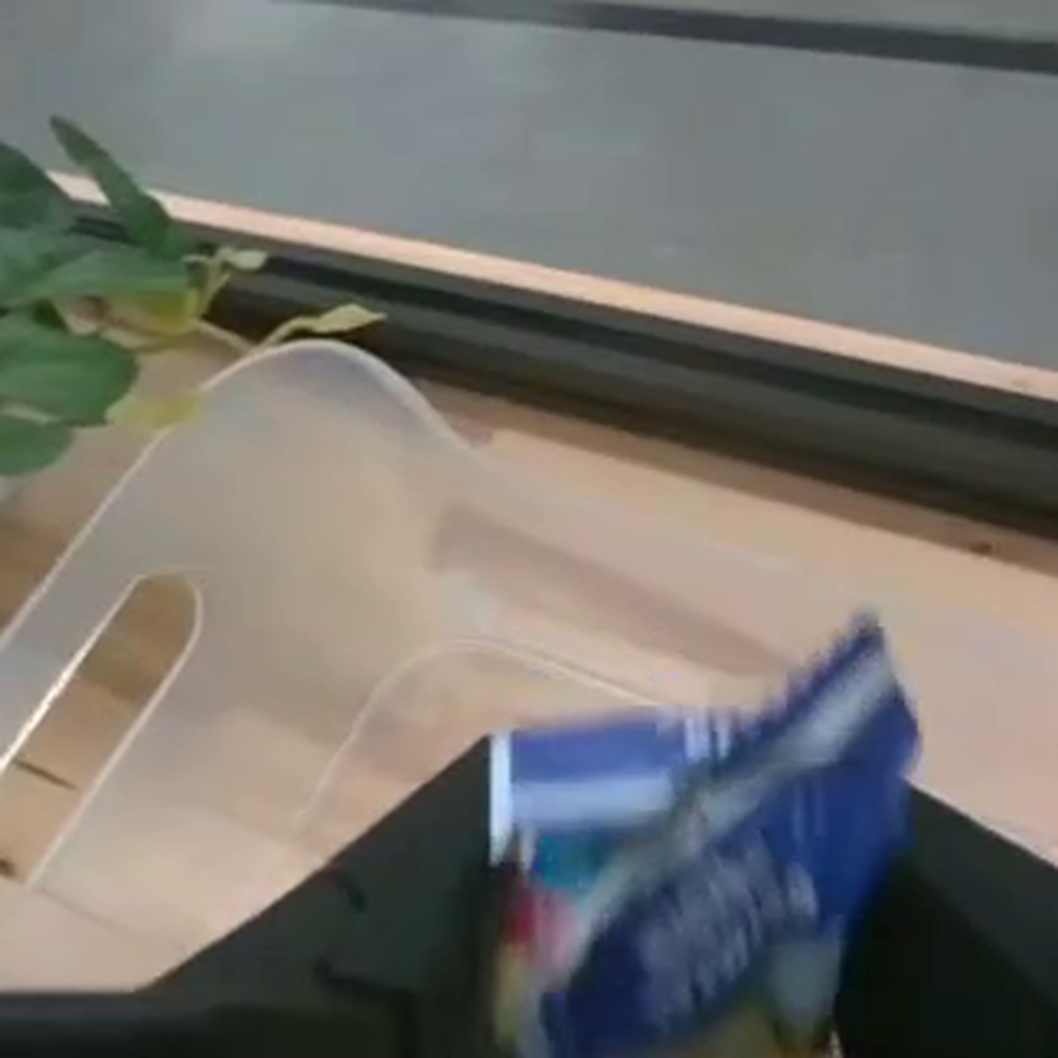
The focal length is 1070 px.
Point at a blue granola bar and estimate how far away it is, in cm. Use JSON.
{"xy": [700, 866], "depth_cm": 7.6}
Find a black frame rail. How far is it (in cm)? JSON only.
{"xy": [880, 390], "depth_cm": 23.2}
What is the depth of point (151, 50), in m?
1.85
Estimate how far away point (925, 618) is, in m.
0.21
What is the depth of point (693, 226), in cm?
135.9
